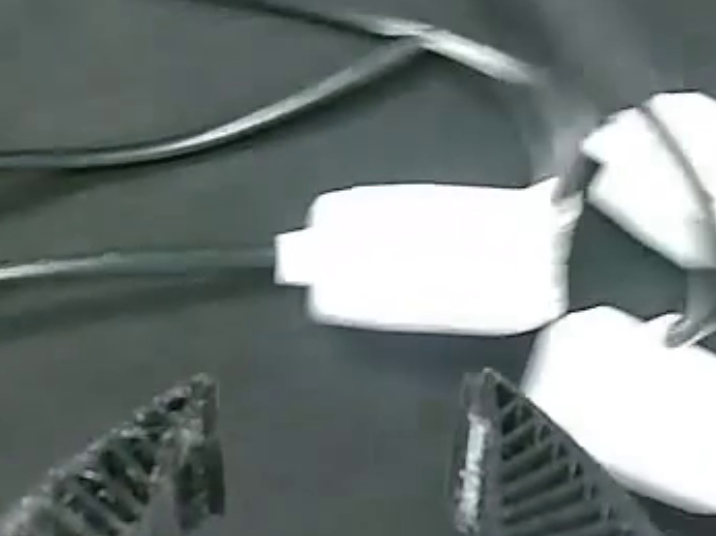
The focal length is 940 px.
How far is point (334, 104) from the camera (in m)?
0.220
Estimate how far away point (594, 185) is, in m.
0.218
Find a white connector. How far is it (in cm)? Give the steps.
Location: (427, 259)
Opposite edges: (427, 185), (432, 332)
Size in the image = √((432 − 427)² + (332 − 185)²) = 147 px
Real size ≈ 3.2 cm
Distance from the camera = focal length × real size ÷ size in the image = 940 × 3.2 ÷ 147 = 20.5 cm
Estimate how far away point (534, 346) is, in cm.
21.3
